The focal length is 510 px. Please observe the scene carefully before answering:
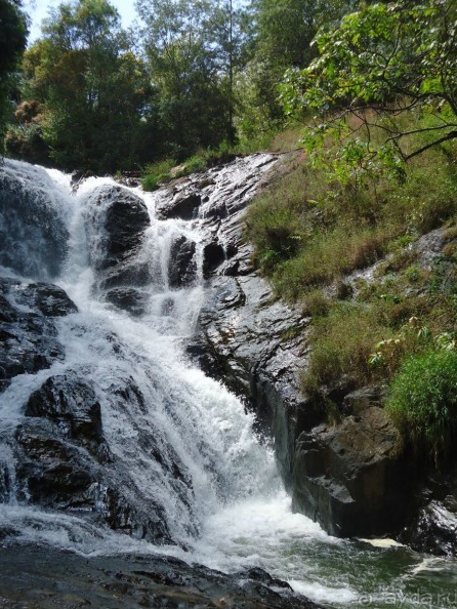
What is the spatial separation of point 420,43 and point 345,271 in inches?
165

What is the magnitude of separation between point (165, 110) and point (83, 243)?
10.6 meters

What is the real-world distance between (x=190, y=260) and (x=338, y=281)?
17.2 feet

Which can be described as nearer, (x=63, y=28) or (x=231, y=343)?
(x=231, y=343)

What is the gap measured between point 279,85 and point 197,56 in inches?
782

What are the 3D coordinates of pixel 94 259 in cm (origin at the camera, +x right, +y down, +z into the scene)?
(-406, -135, 1535)

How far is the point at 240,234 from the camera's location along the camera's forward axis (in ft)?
44.3

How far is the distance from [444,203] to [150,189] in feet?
38.6

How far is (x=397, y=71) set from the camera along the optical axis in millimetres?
6606

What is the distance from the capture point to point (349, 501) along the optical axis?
6.49 metres

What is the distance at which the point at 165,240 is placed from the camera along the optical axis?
14.9 m

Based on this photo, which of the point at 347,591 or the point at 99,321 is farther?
the point at 99,321

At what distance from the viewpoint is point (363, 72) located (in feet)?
22.9

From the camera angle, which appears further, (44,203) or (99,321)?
(44,203)

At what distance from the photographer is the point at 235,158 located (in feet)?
60.0

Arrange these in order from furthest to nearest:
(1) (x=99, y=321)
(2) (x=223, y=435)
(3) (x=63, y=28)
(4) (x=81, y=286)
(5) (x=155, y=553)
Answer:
(3) (x=63, y=28), (4) (x=81, y=286), (1) (x=99, y=321), (2) (x=223, y=435), (5) (x=155, y=553)

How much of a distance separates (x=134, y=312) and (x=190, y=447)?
5.18 m

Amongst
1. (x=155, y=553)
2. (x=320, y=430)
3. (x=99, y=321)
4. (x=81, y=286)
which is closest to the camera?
(x=155, y=553)

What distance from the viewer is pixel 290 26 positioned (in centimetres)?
2070

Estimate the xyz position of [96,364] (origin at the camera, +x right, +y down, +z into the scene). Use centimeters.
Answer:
(-230, 105, 881)

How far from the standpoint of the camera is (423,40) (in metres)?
6.53

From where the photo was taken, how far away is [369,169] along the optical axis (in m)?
7.41

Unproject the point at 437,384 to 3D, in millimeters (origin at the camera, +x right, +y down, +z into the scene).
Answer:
(2634, 1016, 6374)
